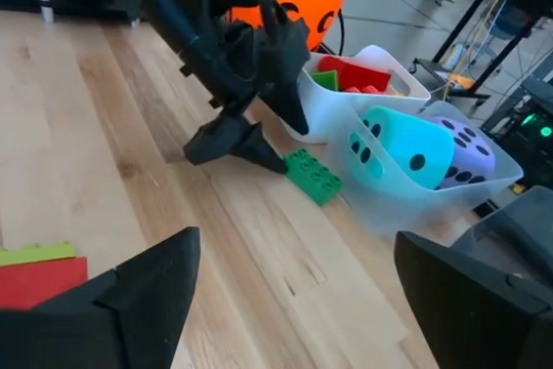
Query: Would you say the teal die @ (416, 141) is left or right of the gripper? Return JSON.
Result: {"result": "right"}
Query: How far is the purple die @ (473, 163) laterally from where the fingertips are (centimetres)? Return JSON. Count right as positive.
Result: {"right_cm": 20.9}
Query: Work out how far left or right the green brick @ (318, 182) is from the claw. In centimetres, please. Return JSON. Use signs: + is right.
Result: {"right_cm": 4.2}
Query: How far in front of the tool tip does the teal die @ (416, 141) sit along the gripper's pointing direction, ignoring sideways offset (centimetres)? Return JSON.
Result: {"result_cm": 21.9}
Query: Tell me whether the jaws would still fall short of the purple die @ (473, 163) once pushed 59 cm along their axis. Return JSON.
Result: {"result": false}
